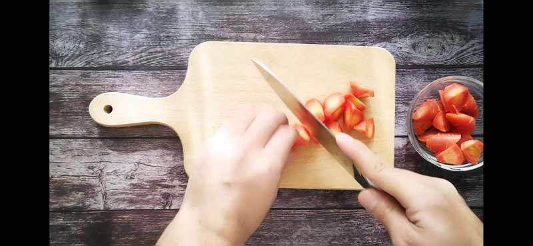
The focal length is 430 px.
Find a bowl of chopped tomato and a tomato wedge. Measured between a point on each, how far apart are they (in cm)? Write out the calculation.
Bowl of chopped tomato: at (448, 123), depth: about 54.2 cm
Tomato wedge: at (442, 141), depth: about 53.9 cm
Gap in the image plane: about 2.4 cm
Depth gap = 54.2 - 53.9 = 0.3 cm
Total distance = sqrt(gap in the image plane^2 + depth gap^2) = sqrt(2.4^2 + 0.3^2) = 2.4 cm
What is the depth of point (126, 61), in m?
0.58
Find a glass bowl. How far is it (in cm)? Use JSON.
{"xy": [435, 95], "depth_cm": 55.9}
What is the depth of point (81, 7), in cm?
58.7
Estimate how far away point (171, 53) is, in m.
0.58
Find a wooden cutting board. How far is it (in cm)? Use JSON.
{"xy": [246, 87], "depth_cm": 54.2}
